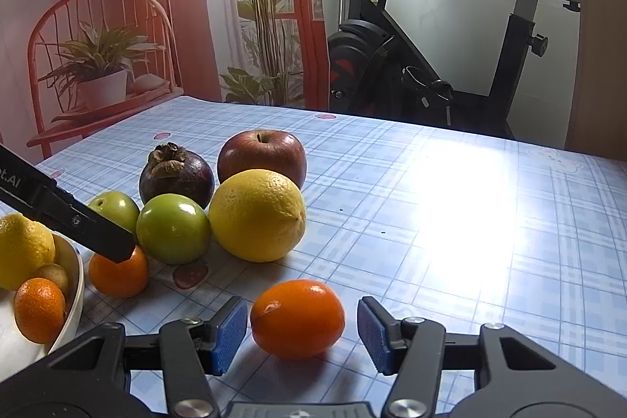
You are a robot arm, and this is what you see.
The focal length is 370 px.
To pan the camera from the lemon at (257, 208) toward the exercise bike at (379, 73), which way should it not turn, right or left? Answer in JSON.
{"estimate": "left"}
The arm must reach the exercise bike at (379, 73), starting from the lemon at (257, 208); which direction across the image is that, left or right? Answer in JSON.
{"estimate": "right"}
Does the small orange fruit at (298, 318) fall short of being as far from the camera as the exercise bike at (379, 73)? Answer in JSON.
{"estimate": "yes"}
